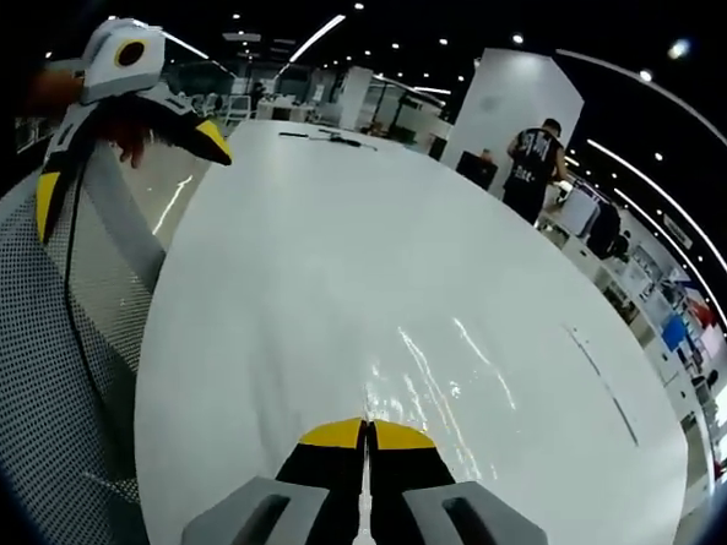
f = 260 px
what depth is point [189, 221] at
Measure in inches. Approximately 11.0 inches.
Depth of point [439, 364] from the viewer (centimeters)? Approximately 21.9 centimeters.
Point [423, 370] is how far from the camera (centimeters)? Approximately 20.8 centimeters.
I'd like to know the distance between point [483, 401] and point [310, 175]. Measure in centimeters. Approximately 51.6 centimeters.
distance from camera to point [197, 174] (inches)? Approximately 92.3 inches.
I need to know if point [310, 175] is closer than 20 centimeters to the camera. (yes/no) No.
